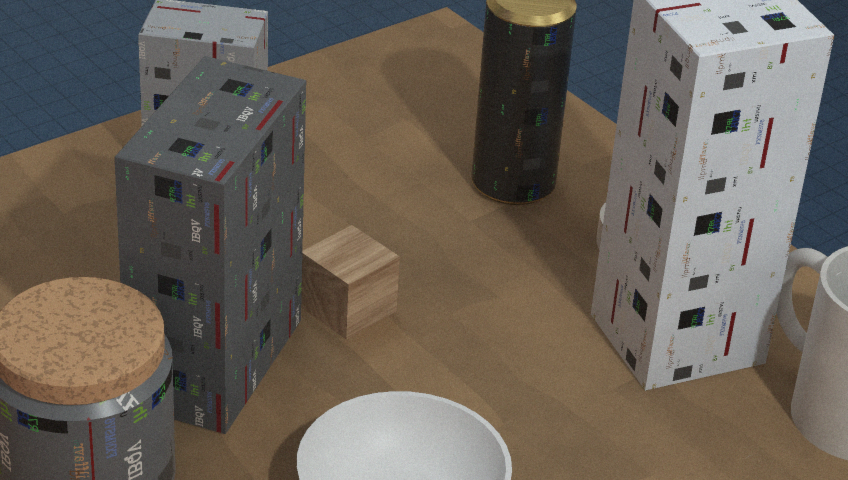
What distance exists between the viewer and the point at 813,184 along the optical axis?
91.53 inches

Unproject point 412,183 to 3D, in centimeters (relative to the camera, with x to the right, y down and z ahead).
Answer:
(-0.7, -3.5, 120.9)

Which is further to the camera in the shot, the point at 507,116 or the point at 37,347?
the point at 507,116

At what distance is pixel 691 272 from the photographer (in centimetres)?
102.0

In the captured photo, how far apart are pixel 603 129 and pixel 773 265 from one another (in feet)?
0.84

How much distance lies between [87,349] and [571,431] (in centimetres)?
27.1

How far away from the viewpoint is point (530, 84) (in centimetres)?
113.9

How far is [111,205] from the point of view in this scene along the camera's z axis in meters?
1.17

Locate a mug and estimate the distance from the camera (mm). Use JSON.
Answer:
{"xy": [820, 350], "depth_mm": 1005}

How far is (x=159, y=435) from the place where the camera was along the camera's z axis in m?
0.94

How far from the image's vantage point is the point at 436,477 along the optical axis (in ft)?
3.25

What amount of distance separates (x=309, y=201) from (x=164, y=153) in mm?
258

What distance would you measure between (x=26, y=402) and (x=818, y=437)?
0.41 m

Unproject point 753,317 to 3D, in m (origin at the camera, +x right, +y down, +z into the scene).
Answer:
(0.180, 0.042, 1.058)

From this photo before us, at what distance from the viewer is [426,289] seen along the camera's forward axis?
1.12m

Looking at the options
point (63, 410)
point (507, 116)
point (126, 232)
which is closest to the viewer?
point (63, 410)

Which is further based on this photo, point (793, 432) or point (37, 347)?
point (793, 432)

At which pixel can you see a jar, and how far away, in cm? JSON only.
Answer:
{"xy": [85, 384], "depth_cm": 89.1}

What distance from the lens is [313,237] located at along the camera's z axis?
3.798ft
